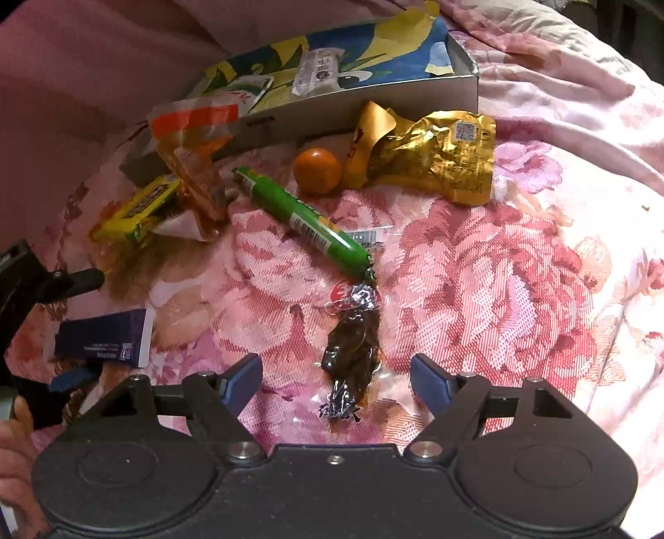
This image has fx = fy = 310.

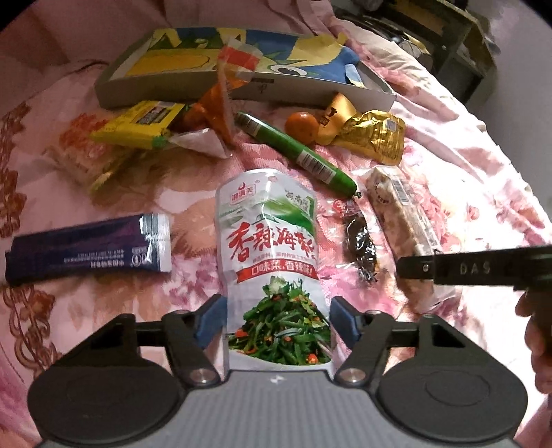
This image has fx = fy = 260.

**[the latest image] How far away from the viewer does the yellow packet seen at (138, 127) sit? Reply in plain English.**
0.153 meters.

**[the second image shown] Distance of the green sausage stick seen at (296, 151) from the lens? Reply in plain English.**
About 0.224 meters from the camera.

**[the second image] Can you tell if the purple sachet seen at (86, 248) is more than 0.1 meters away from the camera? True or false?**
true

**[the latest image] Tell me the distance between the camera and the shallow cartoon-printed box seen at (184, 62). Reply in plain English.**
It's about 0.294 meters away.

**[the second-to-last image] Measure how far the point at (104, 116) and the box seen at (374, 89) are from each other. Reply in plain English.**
Straight line: 0.469 meters.

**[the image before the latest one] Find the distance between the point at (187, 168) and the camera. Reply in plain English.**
Its depth is about 0.190 meters.

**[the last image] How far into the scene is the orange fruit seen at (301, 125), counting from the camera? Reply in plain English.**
About 0.237 meters from the camera.

